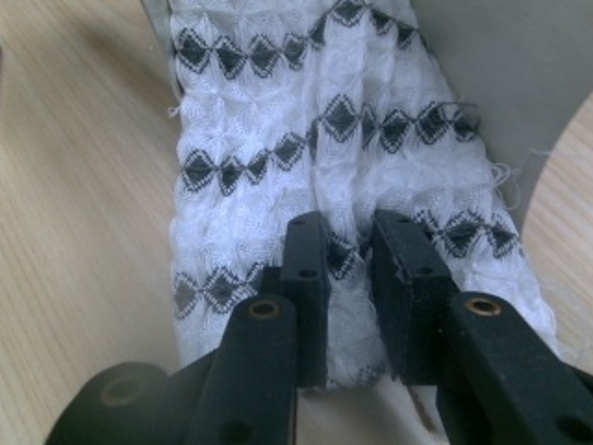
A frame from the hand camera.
### quick check: the point at (567, 338) or the point at (108, 89) closer to cam? Reply in plain English.
Measured from the camera, the closer of the point at (567, 338) and the point at (108, 89) is the point at (567, 338).

### How far back from the lens is the point at (380, 408)? Reply in plain English.
The estimated depth of the point at (380, 408) from the camera is 9.9 centimeters.

### Say the depth of the point at (58, 21). Reply in plain English.
In camera coordinates, the point at (58, 21) has a depth of 16.6 centimeters.

